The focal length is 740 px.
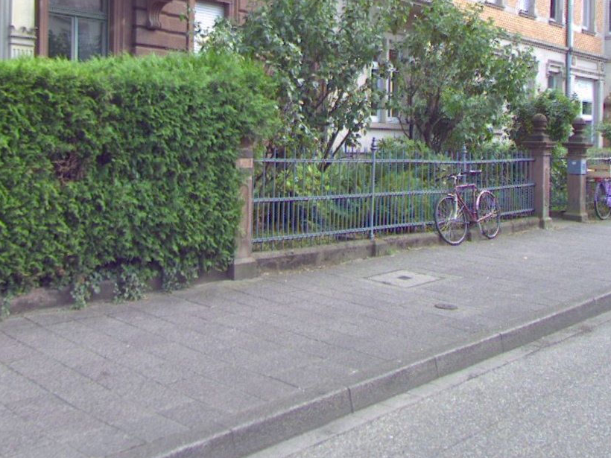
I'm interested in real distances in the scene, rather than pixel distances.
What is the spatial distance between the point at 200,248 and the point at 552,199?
7.99 m

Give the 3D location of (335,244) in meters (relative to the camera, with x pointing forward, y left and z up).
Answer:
(8.77, -0.32, -0.17)

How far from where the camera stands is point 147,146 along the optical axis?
21.2ft

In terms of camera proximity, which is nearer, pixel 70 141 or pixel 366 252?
pixel 70 141

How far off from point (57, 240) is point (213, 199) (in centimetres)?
169

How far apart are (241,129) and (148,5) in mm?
7390

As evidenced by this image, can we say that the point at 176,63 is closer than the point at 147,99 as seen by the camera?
No

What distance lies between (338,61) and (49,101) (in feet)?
18.0

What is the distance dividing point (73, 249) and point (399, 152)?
6.86m

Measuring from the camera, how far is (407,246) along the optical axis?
989 centimetres

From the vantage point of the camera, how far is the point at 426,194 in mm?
10690

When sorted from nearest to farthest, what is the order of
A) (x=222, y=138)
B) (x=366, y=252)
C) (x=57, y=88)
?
(x=57, y=88) < (x=222, y=138) < (x=366, y=252)

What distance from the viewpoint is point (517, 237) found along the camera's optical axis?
1153 centimetres

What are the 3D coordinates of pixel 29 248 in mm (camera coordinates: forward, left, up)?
(5745, 2200, -162)

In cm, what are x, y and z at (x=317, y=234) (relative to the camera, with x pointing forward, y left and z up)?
(934, -13, -7)

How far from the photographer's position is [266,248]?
344 inches

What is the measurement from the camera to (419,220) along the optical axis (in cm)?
1030

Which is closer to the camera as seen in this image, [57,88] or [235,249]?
[57,88]

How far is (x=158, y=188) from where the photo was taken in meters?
6.58

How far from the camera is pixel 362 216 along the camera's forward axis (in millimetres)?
9297

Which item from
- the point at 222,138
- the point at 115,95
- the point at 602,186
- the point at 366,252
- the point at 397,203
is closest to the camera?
the point at 115,95

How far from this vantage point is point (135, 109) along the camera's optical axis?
6.28 meters

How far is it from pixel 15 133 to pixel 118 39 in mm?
8339
